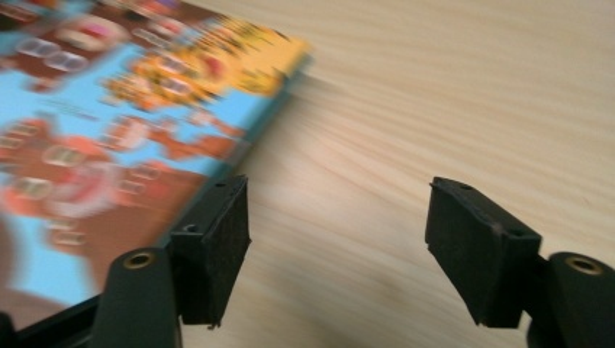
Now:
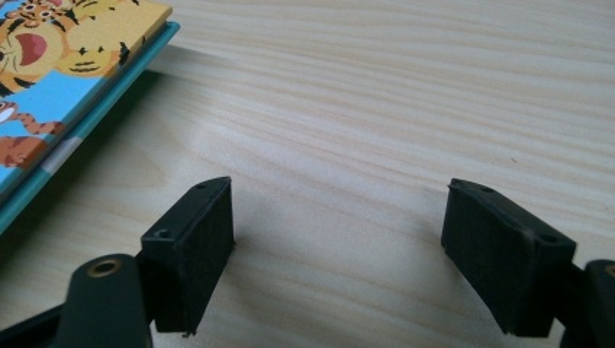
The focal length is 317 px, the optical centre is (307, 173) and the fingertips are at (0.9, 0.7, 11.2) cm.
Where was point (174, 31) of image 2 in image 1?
[312, 64]
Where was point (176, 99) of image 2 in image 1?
[301, 117]
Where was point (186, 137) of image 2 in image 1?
[310, 148]
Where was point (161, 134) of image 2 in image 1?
[290, 145]
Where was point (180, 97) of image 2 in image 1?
[304, 116]
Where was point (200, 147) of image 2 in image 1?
[322, 158]
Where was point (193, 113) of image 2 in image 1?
[315, 130]
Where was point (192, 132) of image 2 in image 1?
[314, 145]
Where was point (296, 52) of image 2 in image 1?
[397, 87]
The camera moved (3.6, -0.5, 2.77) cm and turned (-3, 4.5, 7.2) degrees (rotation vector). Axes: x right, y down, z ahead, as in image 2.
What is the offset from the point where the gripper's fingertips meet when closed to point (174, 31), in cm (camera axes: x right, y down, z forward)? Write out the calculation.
Match in image 1: (312, 64)
Lens distortion: small
Corrected for the turn = (312, 64) rotated by (3, -4.5, -7.2) degrees = (272, 47)
Disparity in x = 272 - 174 = 98 px
Pixels from centre = 272 - 307 = -35 px
Depth = (focal length × move right - pixels from centre × move ahead) / disparity = (317 × 3.6 - (-35) × 2.77) / 98 = (1141.2 - (-96.95)) / 98 = 1238.15 / 98 = 12.6 cm
Right of the camera = (x - centre x) × depth / focal length = (174 - 307) × 12.6 / 317 = -5.3 cm
Down from the camera = (y - centre y) × depth / focal length = (31 - 173) × 12.6 / 317 = -5.6 cm
Offset = (right, down, depth) - fingertips = (-5.3, -5.6, 12.6) - (0.9, 0.7, 11.2) = (-6.2, -6.3, 1.4) cm
Between the fingers? no
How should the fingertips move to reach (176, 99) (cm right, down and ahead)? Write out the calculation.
Match in image 1: (301, 117)
Lens distortion: small
Corrected for the turn = (301, 117) rotated by (3, -4.5, -7.2) degrees = (268, 102)
Disparity in x = 268 - 176 = 92 px
Pixels from centre = 268 - 307 = -39 px
Depth = (focal length × move right - pixels from centre × move ahead) / disparity = (317 × 3.6 - (-39) × 2.77) / 92 = (1141.2 - (-108.03)) / 92 = 1249.23 / 92 = 13.6 cm
Right of the camera = (x - centre x) × depth / focal length = (176 - 307) × 13.6 / 317 = -5.6 cm
Down from the camera = (y - centre y) × depth / focal length = (99 - 173) × 13.6 / 317 = -3.2 cm
Offset = (right, down, depth) - fingertips = (-5.6, -3.2, 13.6) - (0.9, 0.7, 11.2) = (-6.5, -3.9, 2.4) cm
Between the fingers? no
